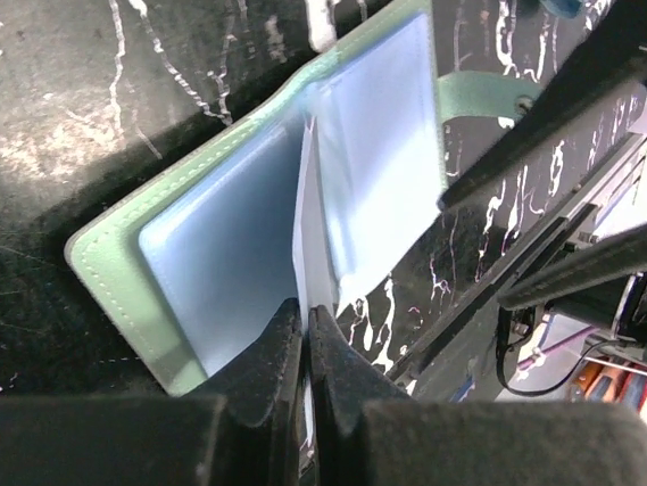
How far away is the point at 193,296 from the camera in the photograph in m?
0.142

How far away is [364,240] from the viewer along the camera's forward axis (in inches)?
8.01

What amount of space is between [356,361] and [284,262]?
0.077 m

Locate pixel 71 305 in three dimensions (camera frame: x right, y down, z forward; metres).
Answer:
(-0.063, 0.016, 0.120)

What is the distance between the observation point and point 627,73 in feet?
0.388

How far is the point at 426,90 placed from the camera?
0.682 feet

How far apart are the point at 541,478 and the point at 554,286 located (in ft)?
0.391

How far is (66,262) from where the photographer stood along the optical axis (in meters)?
0.116

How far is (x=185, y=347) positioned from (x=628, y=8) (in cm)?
14.5

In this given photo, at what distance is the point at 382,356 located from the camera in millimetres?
256

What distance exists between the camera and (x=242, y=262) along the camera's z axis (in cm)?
15.3

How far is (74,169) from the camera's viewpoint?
0.111m

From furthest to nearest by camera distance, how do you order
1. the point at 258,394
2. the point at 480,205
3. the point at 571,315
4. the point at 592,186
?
1. the point at 592,186
2. the point at 571,315
3. the point at 480,205
4. the point at 258,394

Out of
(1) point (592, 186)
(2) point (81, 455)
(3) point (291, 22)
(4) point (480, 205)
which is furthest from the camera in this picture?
(1) point (592, 186)

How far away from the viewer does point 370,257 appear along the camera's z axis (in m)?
0.211

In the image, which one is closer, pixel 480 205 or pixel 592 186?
pixel 480 205

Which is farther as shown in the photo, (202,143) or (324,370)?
(202,143)

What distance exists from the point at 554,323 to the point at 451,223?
290mm

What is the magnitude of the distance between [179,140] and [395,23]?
3.85 inches

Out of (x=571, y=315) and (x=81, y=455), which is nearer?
(x=81, y=455)

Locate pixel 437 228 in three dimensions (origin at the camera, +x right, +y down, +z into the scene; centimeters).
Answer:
(6.0, -0.8, 26.0)

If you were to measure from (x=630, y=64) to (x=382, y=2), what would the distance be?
0.089 m

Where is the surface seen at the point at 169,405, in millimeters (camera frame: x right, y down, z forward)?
(-10, 11, 33)
